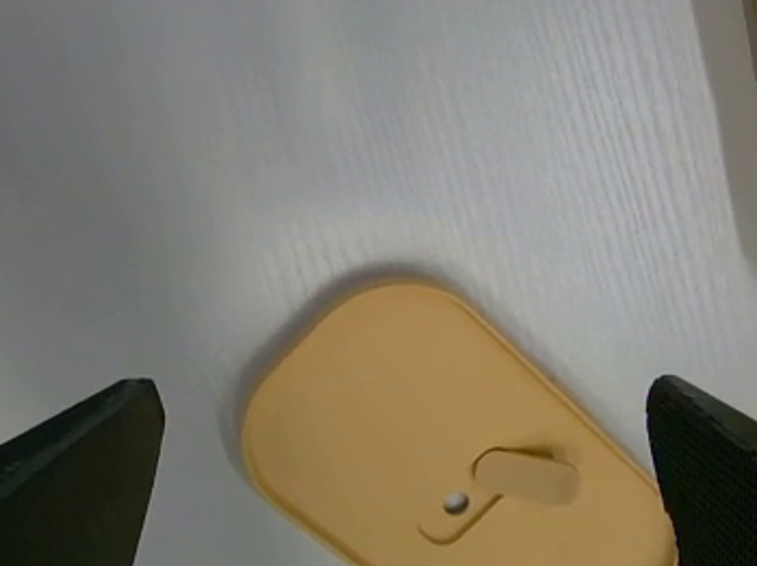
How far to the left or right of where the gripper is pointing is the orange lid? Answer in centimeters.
right 0.4 centimetres
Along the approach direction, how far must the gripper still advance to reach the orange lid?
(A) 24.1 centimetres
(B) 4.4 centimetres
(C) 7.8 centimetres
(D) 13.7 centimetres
C
